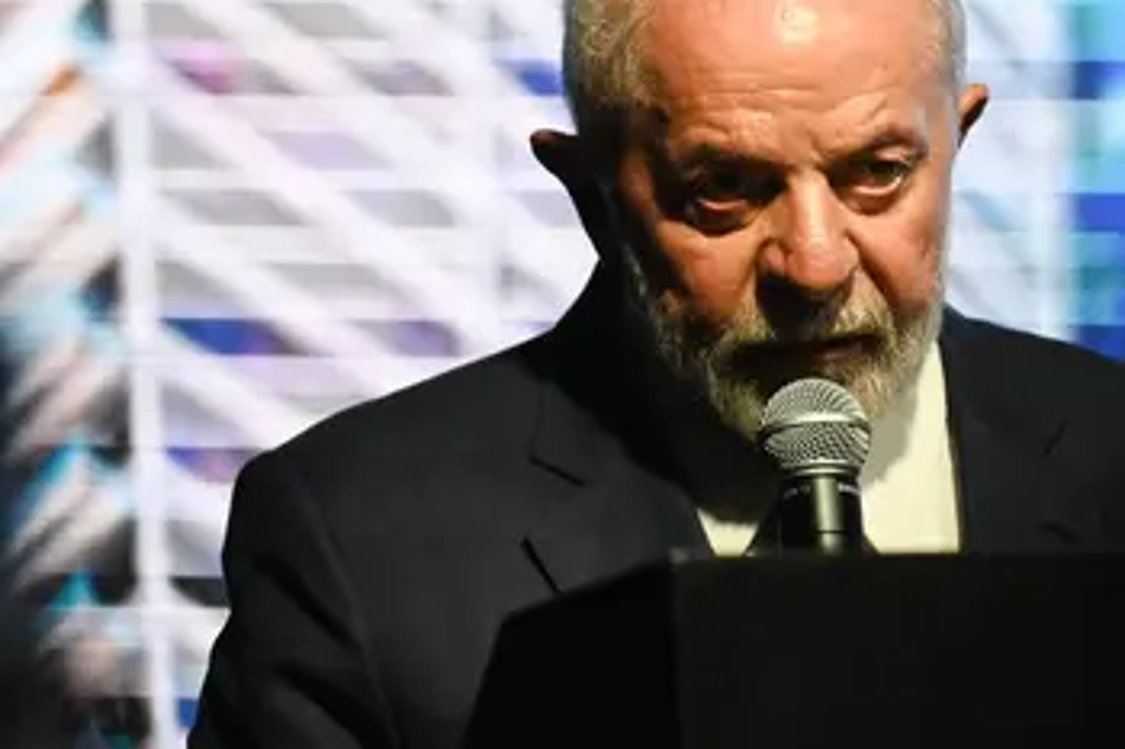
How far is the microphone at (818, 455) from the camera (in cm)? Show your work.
Opposite edges: (813, 378), (813, 553)
Actual size across the line of sight ≈ 10.5 cm
Apparent size = 553 − 378 = 175 px
Focal length ≈ 7840 px
Distance = focal length × actual size / apparent size = 7840 × 10.5 / 175 = 470.4 cm
